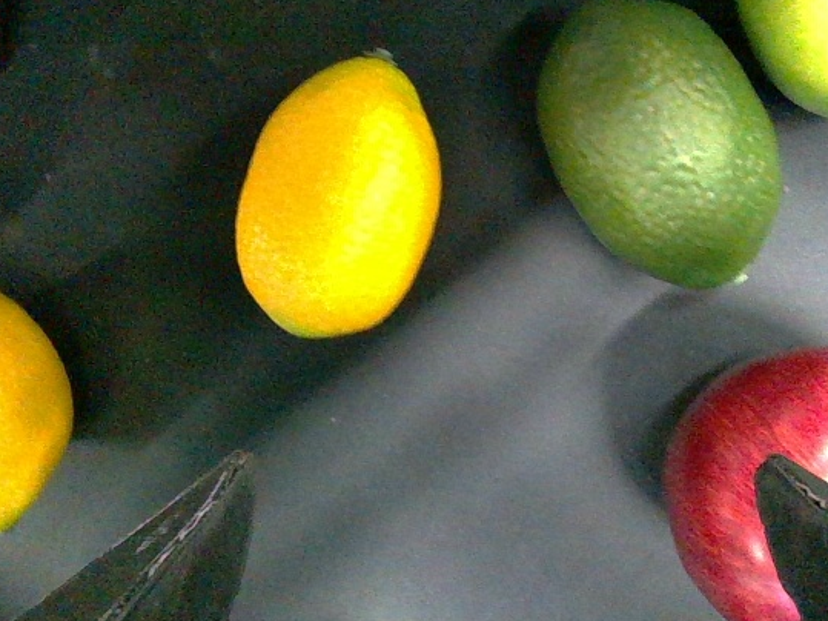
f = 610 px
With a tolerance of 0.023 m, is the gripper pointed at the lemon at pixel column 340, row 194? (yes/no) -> no
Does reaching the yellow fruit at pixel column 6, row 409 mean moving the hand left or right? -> left
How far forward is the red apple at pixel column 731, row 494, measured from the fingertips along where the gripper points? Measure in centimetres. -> 4.0
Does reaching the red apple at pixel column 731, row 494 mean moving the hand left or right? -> right
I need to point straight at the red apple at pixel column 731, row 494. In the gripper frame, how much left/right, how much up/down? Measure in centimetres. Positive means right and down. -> (6.4, 4.3)
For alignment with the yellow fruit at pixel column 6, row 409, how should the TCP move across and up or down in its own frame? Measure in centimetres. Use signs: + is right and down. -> (-15.2, 4.8)
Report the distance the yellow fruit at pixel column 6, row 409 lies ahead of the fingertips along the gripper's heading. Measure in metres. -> 0.082
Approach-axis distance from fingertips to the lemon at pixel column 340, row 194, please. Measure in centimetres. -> 8.5
